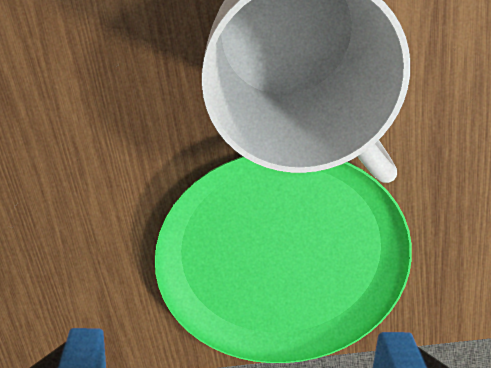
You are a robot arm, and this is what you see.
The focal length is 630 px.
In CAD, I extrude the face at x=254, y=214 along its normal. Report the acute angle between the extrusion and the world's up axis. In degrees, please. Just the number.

0

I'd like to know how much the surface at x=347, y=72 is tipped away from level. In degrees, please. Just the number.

83

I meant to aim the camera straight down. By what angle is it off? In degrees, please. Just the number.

28

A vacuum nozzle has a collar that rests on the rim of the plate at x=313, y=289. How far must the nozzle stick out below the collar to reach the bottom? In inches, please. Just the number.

0.5

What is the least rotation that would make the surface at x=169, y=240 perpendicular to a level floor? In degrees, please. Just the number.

58

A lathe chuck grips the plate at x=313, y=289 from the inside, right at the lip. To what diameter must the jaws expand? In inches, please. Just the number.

6.1

